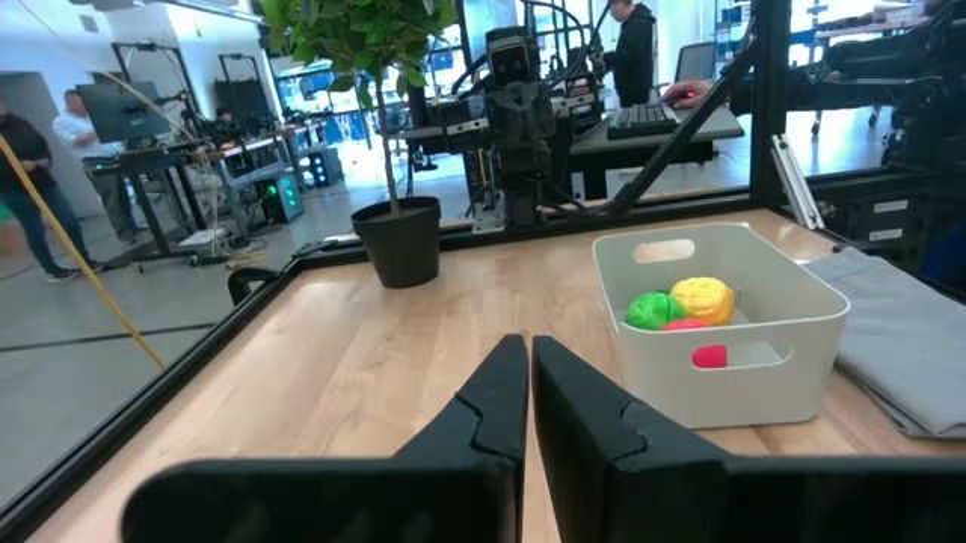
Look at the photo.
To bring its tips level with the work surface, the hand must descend eighteen centimetres.
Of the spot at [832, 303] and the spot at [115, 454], the spot at [115, 454] is lower.
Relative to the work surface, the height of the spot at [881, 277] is two centimetres.
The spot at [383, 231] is eight centimetres above the work surface.
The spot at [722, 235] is eight centimetres above the work surface.
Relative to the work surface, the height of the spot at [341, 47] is twenty-nine centimetres.
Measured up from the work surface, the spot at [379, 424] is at zero centimetres.
